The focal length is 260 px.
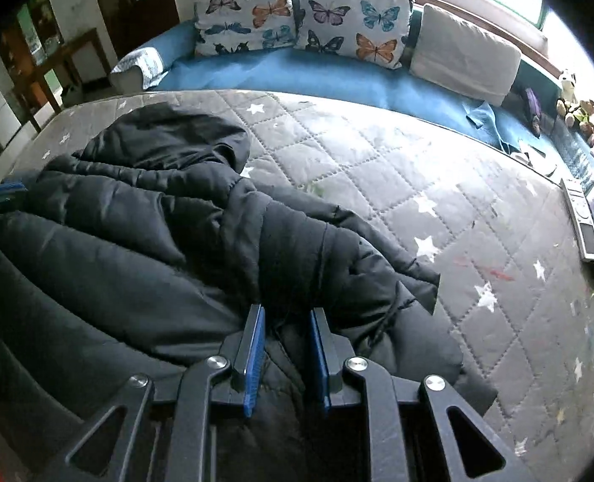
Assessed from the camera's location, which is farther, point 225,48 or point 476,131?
point 225,48

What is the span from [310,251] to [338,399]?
7.4 cm

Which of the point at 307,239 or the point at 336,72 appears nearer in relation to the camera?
the point at 307,239

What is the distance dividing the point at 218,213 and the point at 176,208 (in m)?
0.031

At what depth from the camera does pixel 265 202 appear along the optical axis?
0.143 metres

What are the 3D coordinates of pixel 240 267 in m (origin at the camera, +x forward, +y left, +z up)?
(0.127, 0.028, -0.013)

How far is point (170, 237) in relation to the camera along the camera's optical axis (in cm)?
14.4

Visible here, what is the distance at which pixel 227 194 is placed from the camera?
146 mm

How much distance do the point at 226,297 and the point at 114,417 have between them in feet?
0.294

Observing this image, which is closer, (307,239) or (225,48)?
(307,239)

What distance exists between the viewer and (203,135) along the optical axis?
0.646ft

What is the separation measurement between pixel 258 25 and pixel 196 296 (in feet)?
5.199

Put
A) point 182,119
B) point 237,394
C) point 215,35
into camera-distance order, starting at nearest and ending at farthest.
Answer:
point 237,394, point 182,119, point 215,35

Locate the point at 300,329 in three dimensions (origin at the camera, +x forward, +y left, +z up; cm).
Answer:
(12.4, -0.2, -4.4)

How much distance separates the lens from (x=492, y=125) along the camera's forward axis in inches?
32.95

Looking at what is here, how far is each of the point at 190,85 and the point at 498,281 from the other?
1.315m

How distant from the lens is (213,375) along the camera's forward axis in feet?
0.220

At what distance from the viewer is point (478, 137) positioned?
825 mm

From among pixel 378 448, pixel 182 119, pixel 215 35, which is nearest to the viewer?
pixel 378 448

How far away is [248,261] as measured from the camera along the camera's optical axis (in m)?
0.127

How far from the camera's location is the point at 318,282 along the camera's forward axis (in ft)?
0.397

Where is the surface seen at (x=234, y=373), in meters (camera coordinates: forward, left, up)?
(0.070, 0.019, -0.041)

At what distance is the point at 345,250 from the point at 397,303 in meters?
0.037
